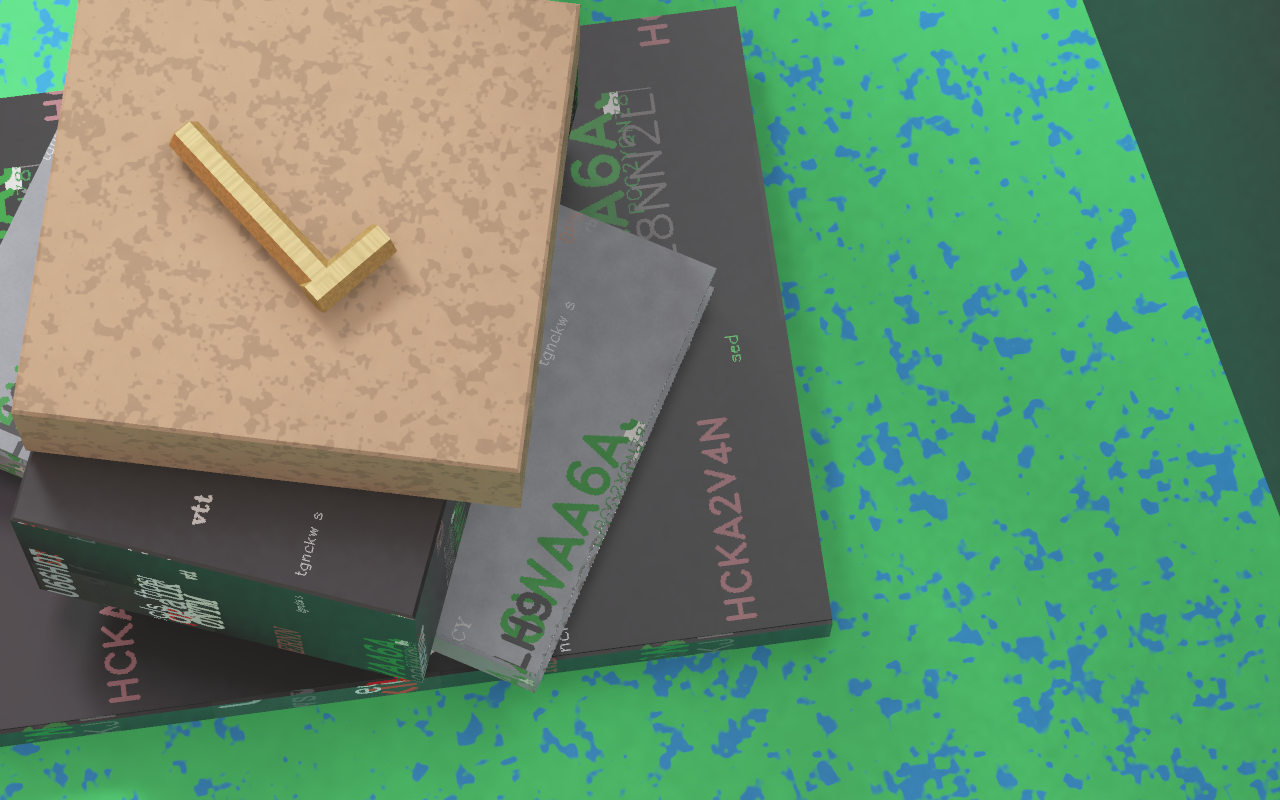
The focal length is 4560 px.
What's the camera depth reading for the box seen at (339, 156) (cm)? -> 107.4 centimeters
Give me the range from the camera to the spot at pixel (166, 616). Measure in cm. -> 113.9 centimeters
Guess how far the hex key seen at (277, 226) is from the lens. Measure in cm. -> 106.1 centimeters
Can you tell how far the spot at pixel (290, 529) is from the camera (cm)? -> 108.2 centimeters
